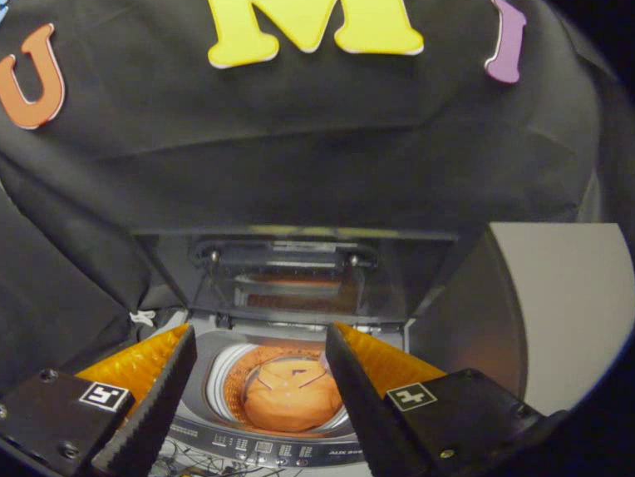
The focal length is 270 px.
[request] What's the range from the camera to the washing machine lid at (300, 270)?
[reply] 273 mm.
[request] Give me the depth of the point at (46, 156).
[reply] 395 mm.
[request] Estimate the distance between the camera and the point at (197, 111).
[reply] 417 mm.
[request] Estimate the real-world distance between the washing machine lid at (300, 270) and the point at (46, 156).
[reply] 756 mm.
